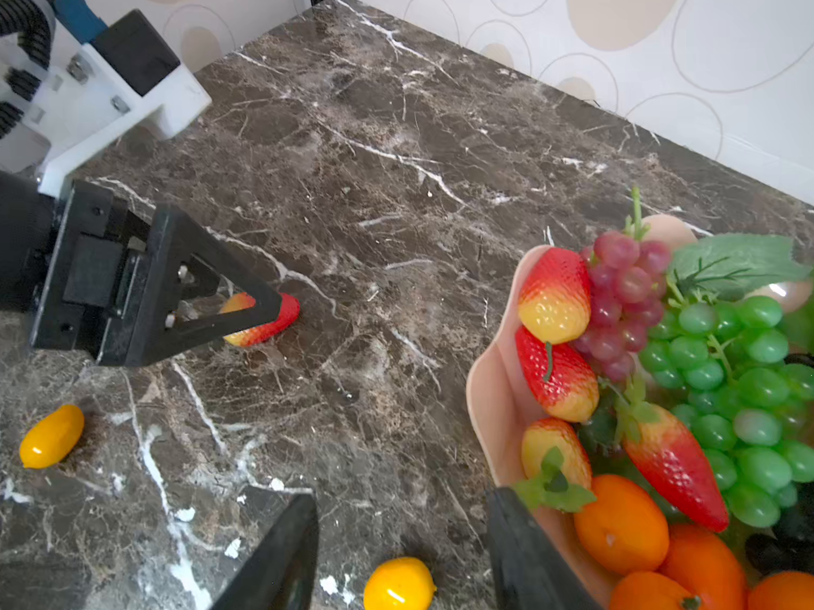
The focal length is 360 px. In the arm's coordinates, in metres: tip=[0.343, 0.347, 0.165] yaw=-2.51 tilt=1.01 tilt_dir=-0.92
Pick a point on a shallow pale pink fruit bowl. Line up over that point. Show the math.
Shallow pale pink fruit bowl: at (493, 396)
Spot straight below the gripper: (409, 525)
Offset right in the picture ≈ 0.050 m
Offset up in the picture ≈ 0.058 m
Picture right, in the arm's axes = (cos(yaw), sin(yaw)) = (cos(-2.51), sin(-2.51)) = (-0.807, -0.590)
Picture up, in the arm's axes = (-sin(yaw), cos(yaw)) = (0.590, -0.807)
Move = offset right × picture right + offset up × picture up = 0.050 × (-0.807, -0.590) + 0.058 × (0.590, -0.807) = (-0.006, -0.076) m
Target = tip + move = (0.343, 0.347) + (-0.006, -0.076) = (0.337, 0.271) m
Length of the move = √((-0.006)² + (-0.076)²) = 0.076 m
Lined up before the move (within 0.02 m)? 0.076 ≥ 0.02, so no
